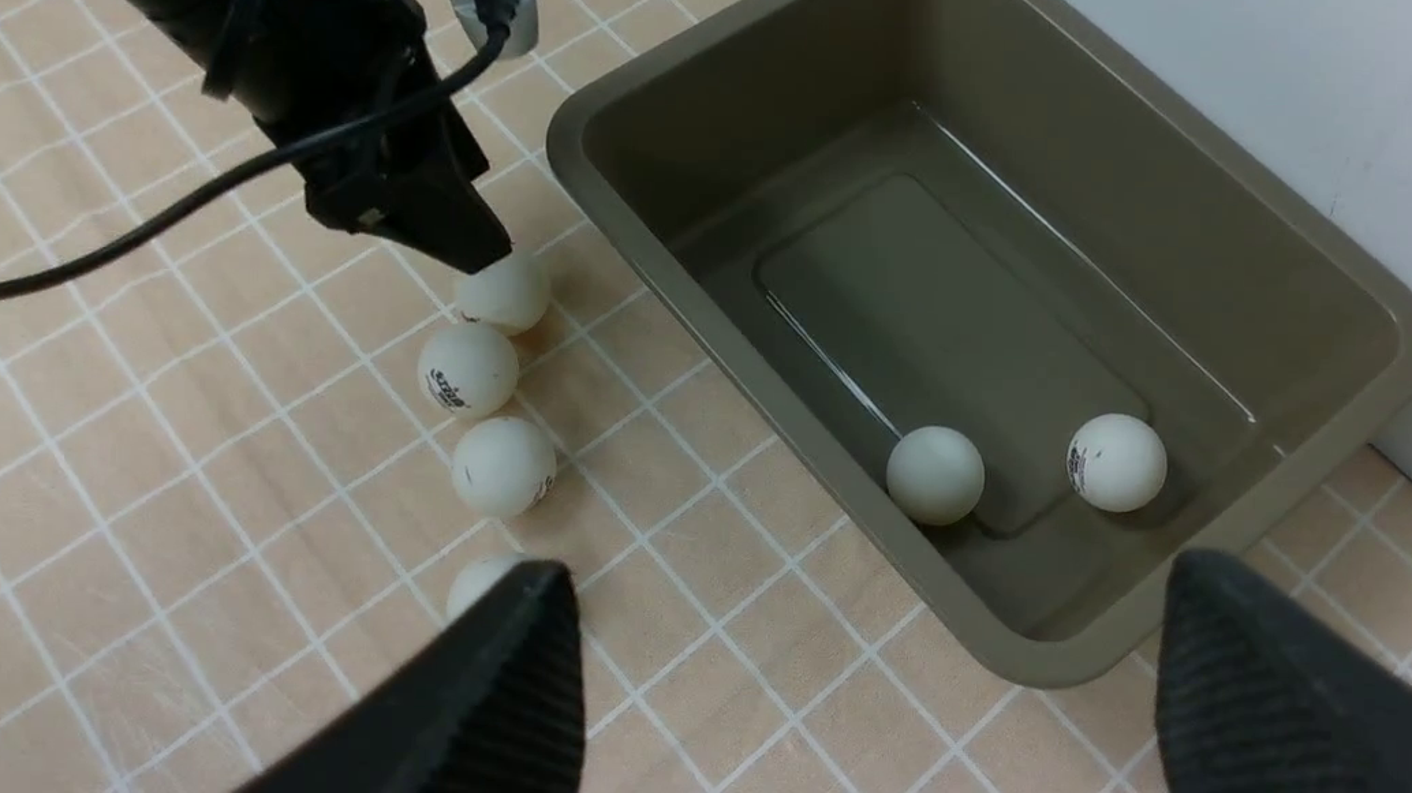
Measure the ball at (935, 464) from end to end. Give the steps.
Actual size ~ 3.9 cm
Endpoints: (935, 426), (935, 524)
Apparent size = 524 - 426 = 98 px
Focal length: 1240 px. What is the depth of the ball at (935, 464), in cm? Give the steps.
Depth = focal length * actual size / apparent size = 1240 * 3.9 / 98 = 49.3 cm
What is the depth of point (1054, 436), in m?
0.537
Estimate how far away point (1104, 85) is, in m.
0.532
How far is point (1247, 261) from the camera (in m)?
0.516
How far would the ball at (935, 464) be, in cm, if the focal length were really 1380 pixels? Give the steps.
Depth = focal length * actual size / apparent size = 1380 * 3.9 / 98 = 54.9 cm
